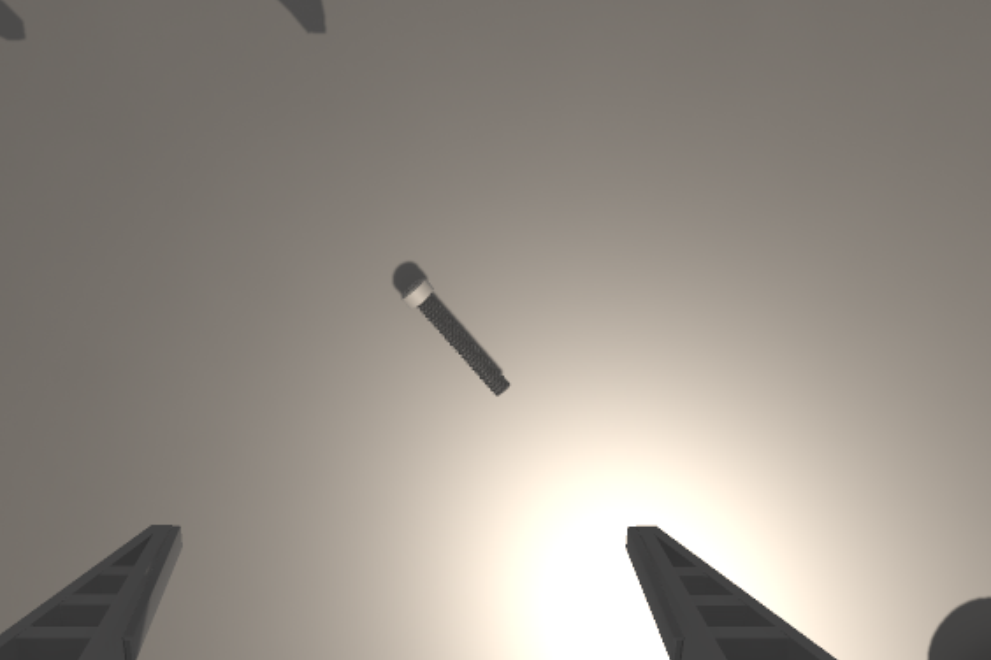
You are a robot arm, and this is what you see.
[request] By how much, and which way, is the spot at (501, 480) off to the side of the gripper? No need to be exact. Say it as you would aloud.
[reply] Three centimetres right
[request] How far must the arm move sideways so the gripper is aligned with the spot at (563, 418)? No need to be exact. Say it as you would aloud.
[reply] Five centimetres right
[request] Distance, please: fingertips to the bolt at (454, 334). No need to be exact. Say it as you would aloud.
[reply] Twelve centimetres
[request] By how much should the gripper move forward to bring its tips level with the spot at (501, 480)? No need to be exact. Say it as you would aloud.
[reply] Twelve centimetres
